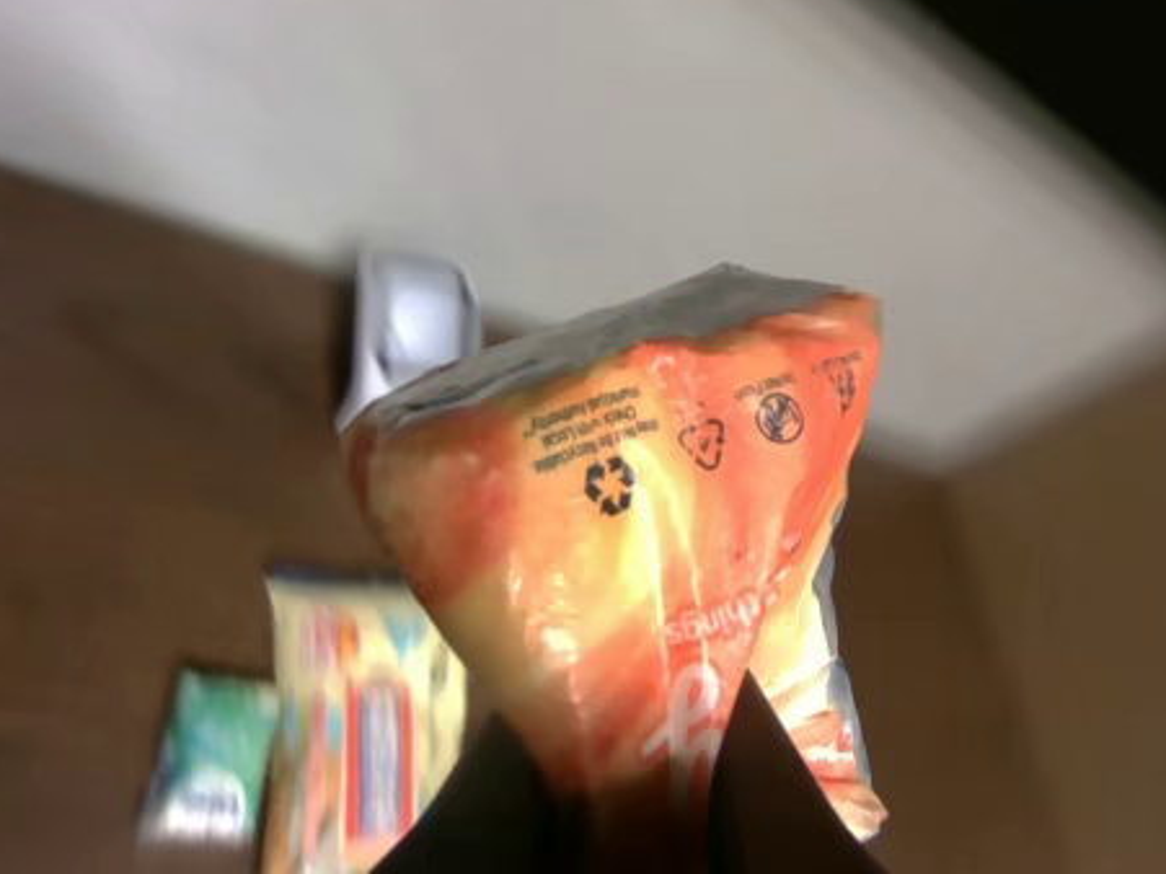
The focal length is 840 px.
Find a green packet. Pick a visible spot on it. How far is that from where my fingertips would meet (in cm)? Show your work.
Where the fingertips would meet: pixel (603, 707), depth ≈ 9.5 cm
Green packet: pixel (200, 810), depth ≈ 41.7 cm
Forward = object depth - fingertip depth = 41.7 - 9.5 = 32.2 cm
Right of the fingertips ≈ -20.5 cm
Down from the fingertips ≈ 16.7 cm
Distance = √(forward² + right² + down²) = √(32.2² + (-20.5)² + 16.7²) = 41.7 cm
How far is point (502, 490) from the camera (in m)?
0.068
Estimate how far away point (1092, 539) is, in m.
0.958
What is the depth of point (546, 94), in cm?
53.9
